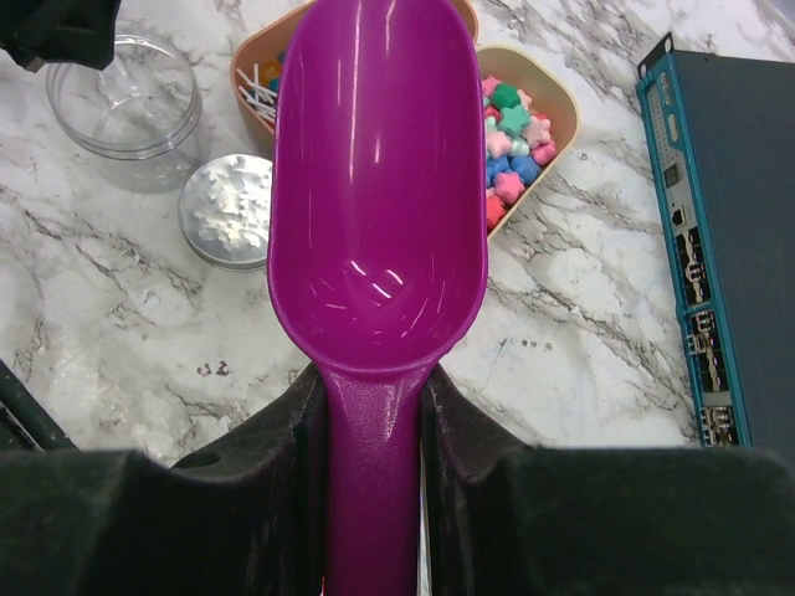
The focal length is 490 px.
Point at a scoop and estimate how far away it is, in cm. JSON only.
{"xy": [377, 253], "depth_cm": 14.7}
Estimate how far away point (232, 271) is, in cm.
33.4
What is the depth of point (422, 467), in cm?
11.7
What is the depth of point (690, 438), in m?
0.36
